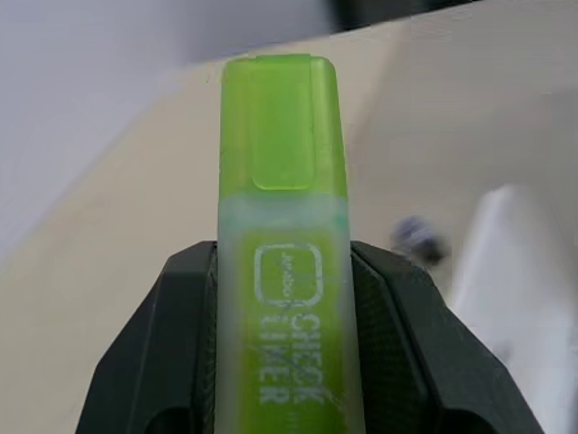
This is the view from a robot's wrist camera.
Question: am i right that the spot at (565, 386) is further from camera than the spot at (166, 367)
Answer yes or no.
Answer: Yes

Question: From the camera, how far is the spot at (127, 345)? Reply in plain English.
Answer: Depth: 6.2 cm.

Question: Give me the range from the camera to the spot at (187, 255). Reply in plain English.
Answer: Roughly 8.3 cm.

Question: Could you estimate how far the spot at (302, 306) is from the camera? Reply in plain English.
Answer: Maybe 7.9 cm.

